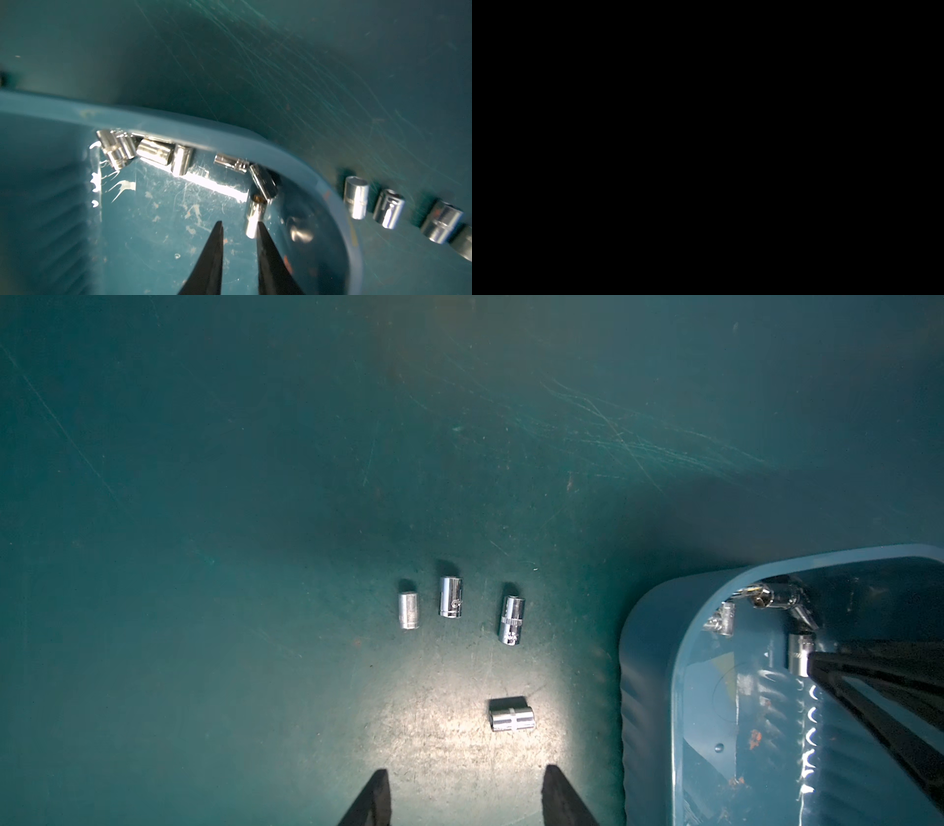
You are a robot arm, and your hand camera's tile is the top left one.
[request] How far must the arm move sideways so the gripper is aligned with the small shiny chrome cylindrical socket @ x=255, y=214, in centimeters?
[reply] Right by 1.3 cm.
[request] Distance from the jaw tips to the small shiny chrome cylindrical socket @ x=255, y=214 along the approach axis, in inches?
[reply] Roughly 0.7 in.
